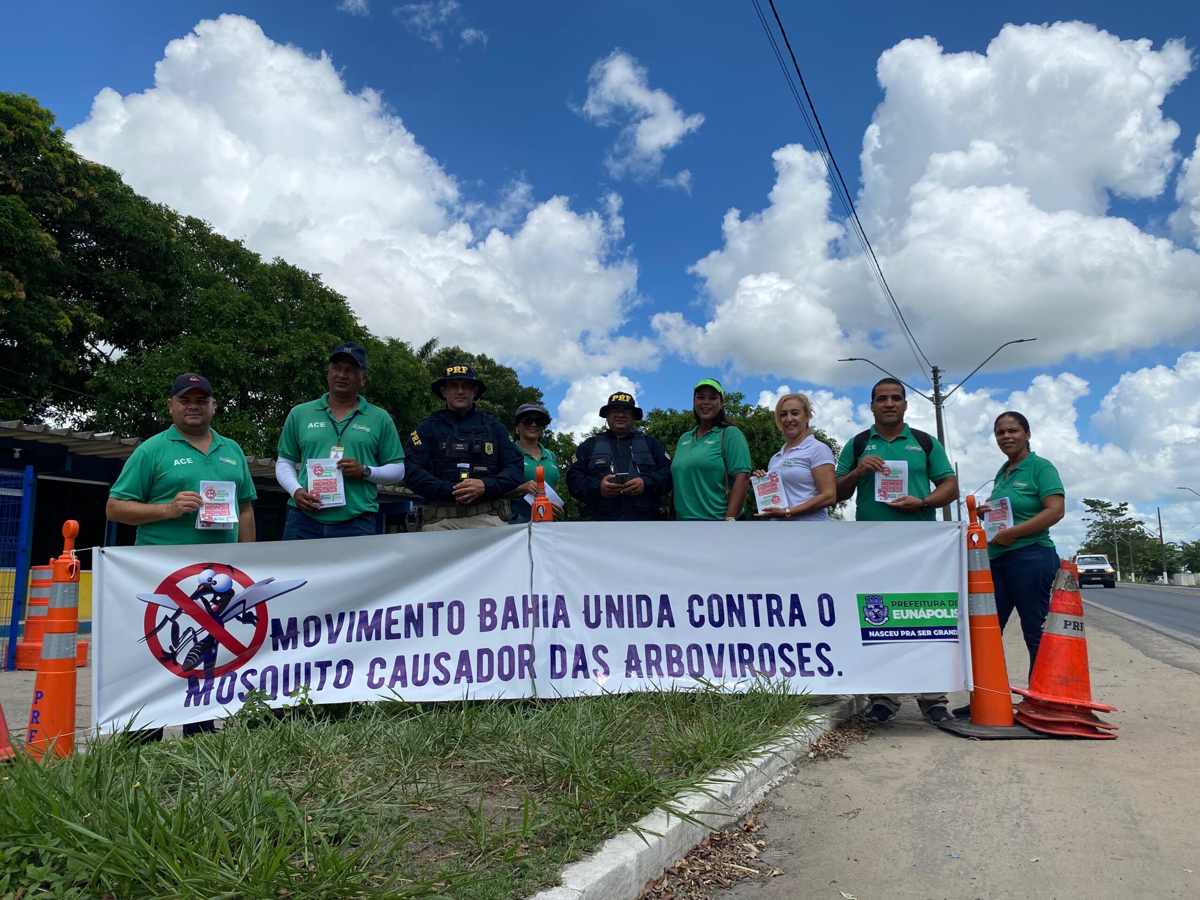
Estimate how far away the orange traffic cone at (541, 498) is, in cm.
477.0
